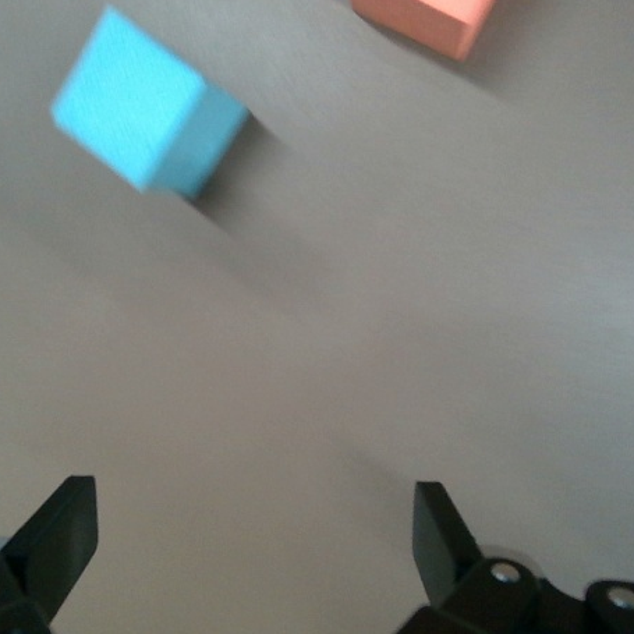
1. Interpolating halfway from the pink block @ (439, 6) toward the sky-blue block @ (133, 103), is the new point to the right or left of where you started?
left
2. Turn this picture through a half turn: is the sky-blue block @ (133, 103) then on the left or right of it?
right
3. If you crop this photo a little at a time from the bottom edge, which of the pink block @ (439, 6) or the sky-blue block @ (133, 103) gets cut off first?
the sky-blue block
4. To centre the pink block @ (439, 6) in a zoomed-in view, which direction should the image itself be dragged, right or left?
left
